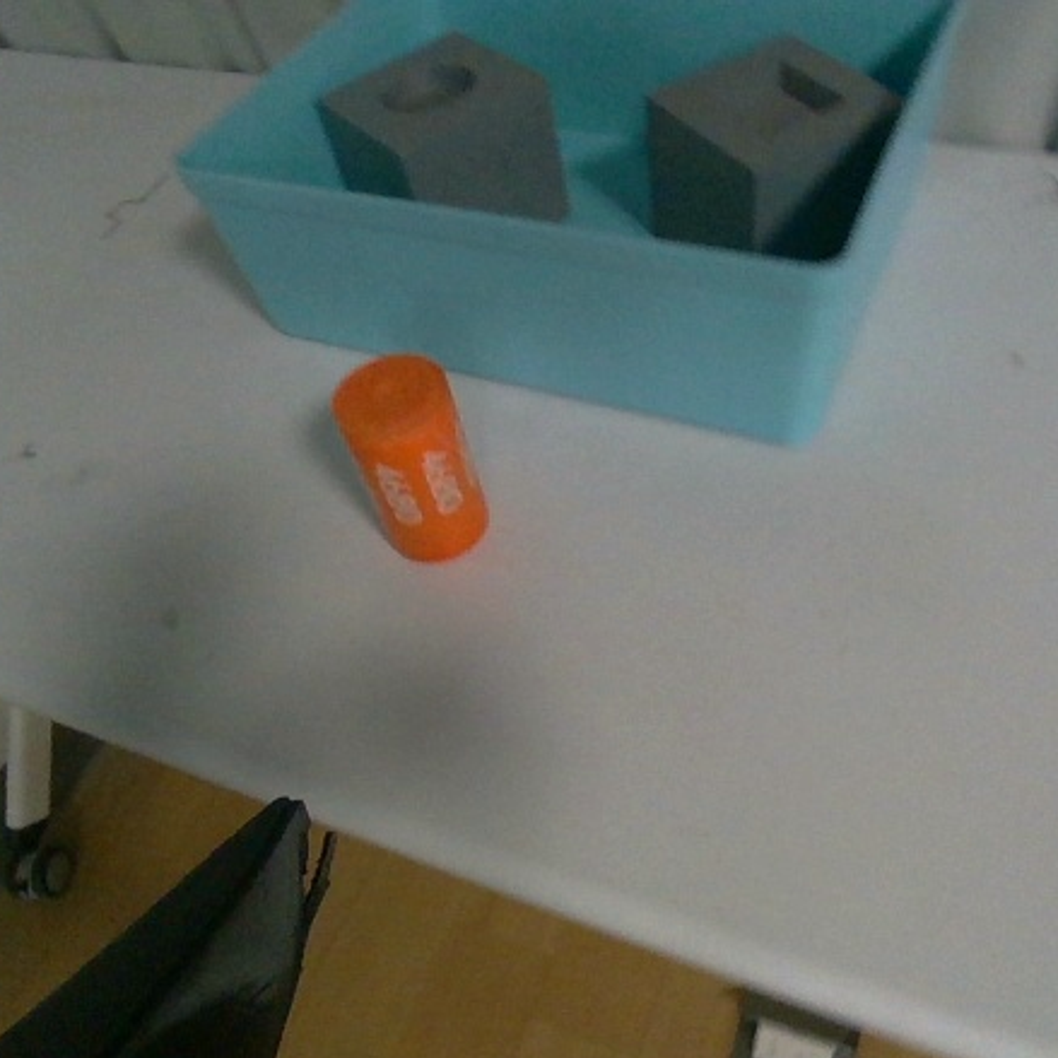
Input: In a nearest-first ordering of the caster near (42,873) and the cube near (449,126) by distance from the camera, would placing the cube near (449,126) first be wrong or correct?
Output: Correct.
Input: With focus locked on the caster near (42,873), does the cube near (449,126) sit behind the focus or in front of the focus?
Output: In front of the focus.
Input: To close the gap between the orange cylinder near (396,410) and the caster near (42,873) by moving only the caster near (42,873), which way should the arm slide it in the image, left or right?
Output: Right.
Input: Does moving the caster near (42,873) a short way to the left in the image take it farther from the cube near (449,126)?
Output: Yes.
